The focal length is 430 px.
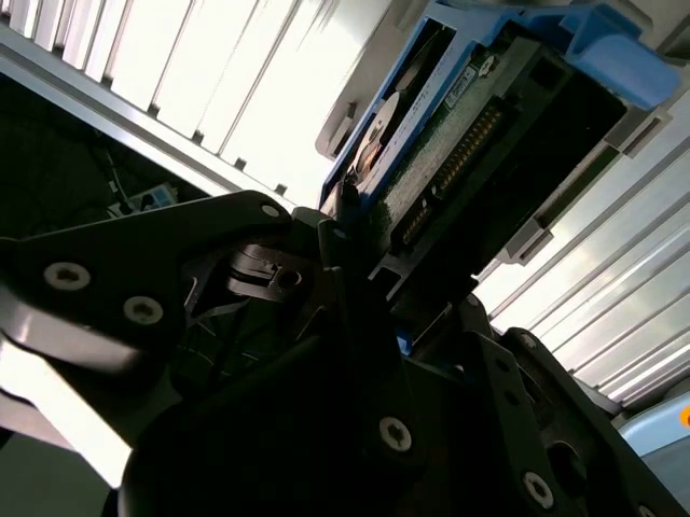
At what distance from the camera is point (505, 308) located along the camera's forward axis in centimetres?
41.9

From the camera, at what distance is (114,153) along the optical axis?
1243 mm

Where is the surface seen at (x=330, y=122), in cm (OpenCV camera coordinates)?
(-1.0, -10.3, 32.7)

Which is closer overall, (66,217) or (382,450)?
(382,450)

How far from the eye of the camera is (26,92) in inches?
46.13

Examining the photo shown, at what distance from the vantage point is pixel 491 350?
102 millimetres

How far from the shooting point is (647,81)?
88 millimetres

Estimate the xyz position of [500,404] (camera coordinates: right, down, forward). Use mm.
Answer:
(31, 29, 84)

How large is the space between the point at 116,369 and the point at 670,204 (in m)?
0.423

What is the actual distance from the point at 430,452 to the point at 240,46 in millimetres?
318

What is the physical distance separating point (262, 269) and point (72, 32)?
324 millimetres

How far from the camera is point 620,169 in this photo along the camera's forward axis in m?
0.338

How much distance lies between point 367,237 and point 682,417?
47.3 cm

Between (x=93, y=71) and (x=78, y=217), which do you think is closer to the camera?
(x=93, y=71)

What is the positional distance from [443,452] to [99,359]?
0.060 meters

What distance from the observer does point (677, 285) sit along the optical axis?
390mm

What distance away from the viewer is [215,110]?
13.37 inches

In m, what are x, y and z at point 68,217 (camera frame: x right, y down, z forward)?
(-0.885, -0.126, 1.358)

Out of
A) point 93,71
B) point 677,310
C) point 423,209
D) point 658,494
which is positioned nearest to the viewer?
point 658,494

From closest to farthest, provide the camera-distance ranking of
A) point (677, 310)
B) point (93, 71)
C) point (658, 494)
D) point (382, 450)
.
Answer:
point (382, 450)
point (658, 494)
point (93, 71)
point (677, 310)

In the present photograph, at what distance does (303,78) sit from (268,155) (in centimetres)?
6.9

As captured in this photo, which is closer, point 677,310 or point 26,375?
point 26,375

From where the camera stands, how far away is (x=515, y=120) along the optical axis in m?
0.098
